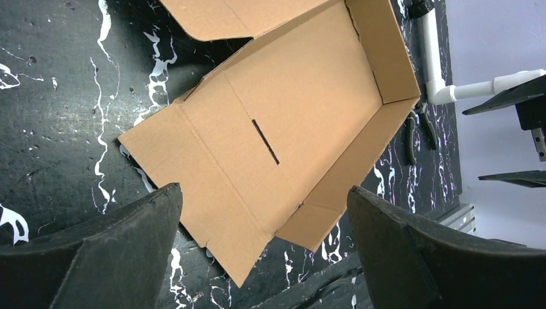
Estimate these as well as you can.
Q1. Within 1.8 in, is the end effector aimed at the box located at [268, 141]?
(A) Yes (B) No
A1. B

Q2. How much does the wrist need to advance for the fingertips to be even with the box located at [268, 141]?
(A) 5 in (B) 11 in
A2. A

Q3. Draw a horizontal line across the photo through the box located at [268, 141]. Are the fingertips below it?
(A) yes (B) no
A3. A

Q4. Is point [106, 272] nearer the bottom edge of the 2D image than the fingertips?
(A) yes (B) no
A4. A

